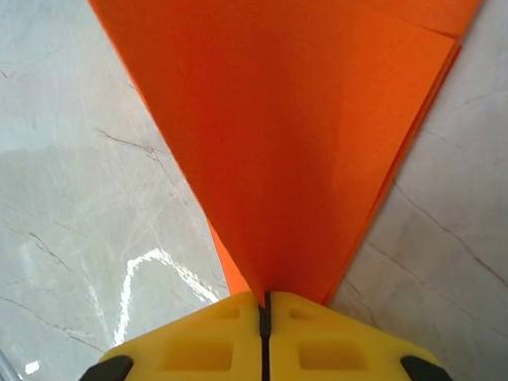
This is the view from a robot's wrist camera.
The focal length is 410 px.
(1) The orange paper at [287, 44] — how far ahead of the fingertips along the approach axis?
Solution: Approximately 0.013 metres.
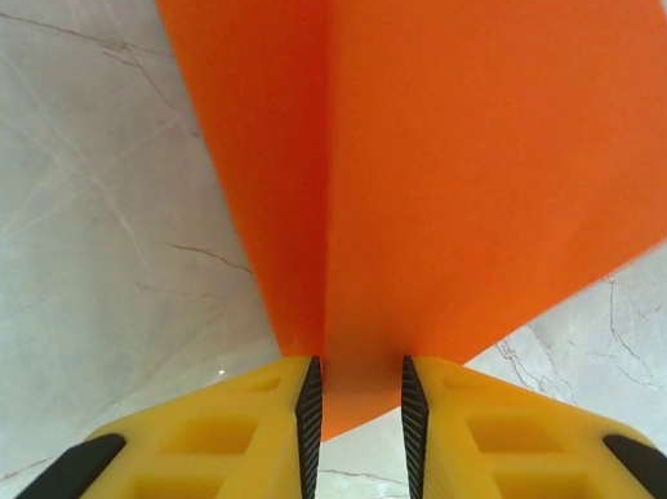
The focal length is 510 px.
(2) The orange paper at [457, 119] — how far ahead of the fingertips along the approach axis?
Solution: Approximately 0.037 metres.
